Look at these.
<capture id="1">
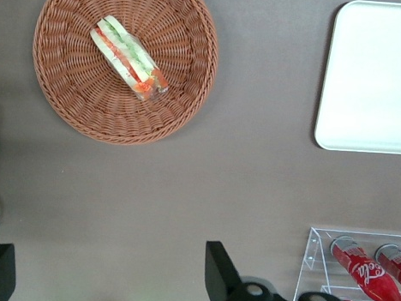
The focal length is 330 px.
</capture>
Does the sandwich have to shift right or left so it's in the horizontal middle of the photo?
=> right
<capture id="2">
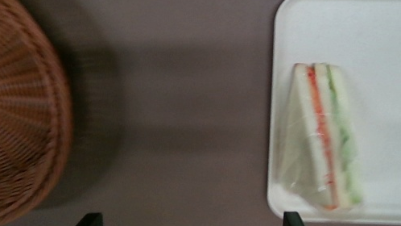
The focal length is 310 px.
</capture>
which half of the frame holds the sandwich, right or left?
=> right
